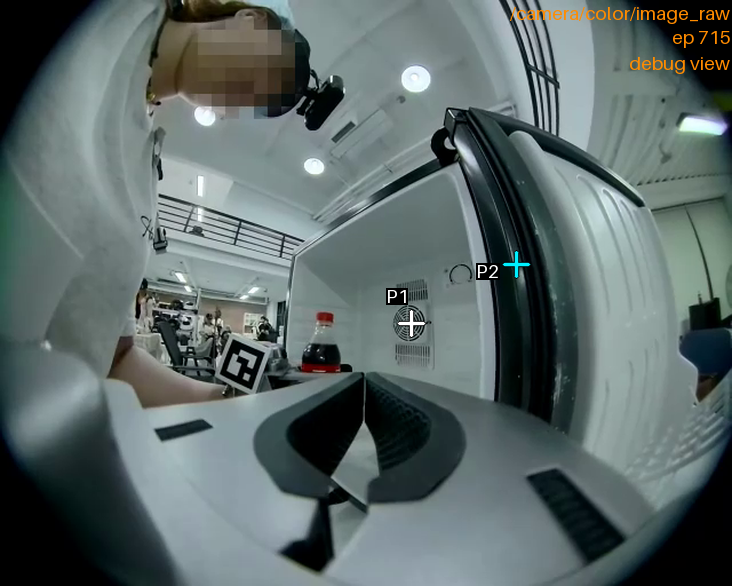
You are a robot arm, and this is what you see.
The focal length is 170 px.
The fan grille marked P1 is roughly 7.4 centimeters across.
